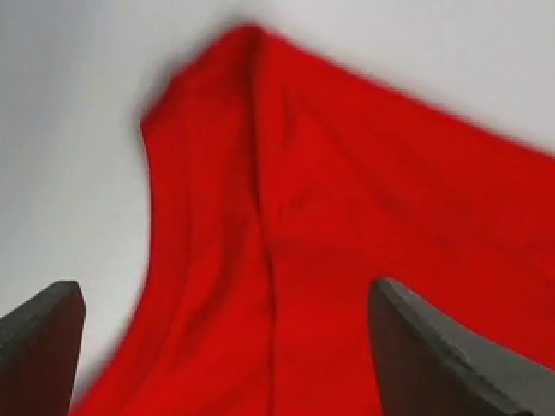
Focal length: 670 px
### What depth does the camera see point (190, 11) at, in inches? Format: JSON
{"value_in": 12.2}

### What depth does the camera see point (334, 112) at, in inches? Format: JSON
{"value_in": 12.7}

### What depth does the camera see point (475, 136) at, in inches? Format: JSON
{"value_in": 13.9}

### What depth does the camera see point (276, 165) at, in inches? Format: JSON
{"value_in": 12.2}

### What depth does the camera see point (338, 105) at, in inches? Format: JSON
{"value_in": 12.7}

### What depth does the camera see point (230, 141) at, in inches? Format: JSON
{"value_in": 12.1}

